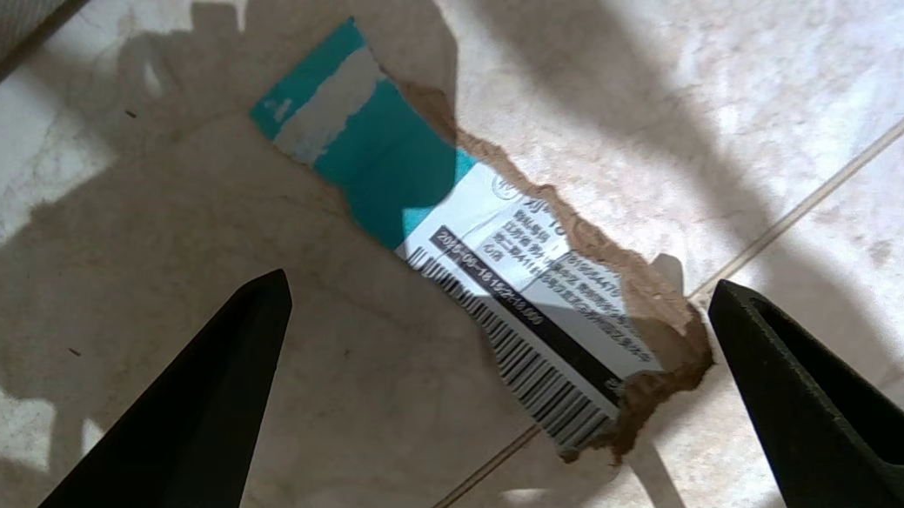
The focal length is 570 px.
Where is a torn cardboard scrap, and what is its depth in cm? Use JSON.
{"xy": [595, 333], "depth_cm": 11.9}
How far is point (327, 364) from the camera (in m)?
0.14
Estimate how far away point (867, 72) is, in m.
0.13
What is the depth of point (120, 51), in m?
0.12
